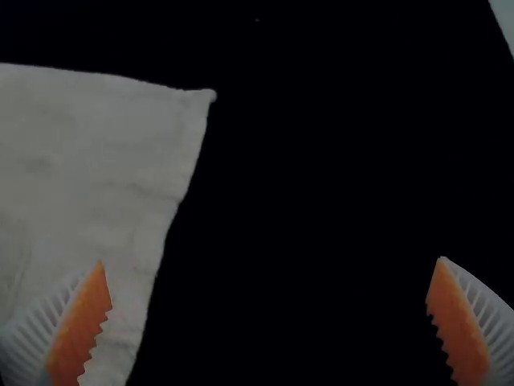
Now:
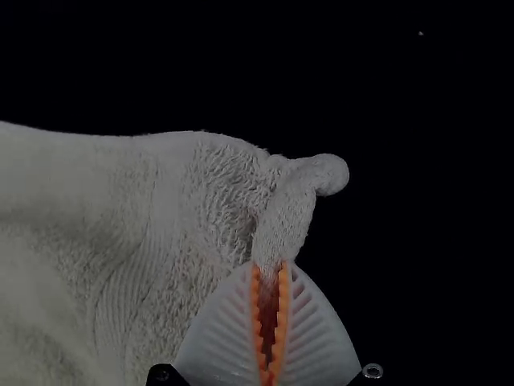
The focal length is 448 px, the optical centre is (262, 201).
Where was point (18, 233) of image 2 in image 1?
out of view
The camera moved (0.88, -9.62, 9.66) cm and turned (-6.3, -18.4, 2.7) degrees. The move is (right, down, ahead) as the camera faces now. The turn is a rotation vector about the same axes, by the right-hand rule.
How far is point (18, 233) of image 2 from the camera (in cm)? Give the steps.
Same point in image 1: out of view, so can't triangulate
Estimated depth: about 16.2 cm
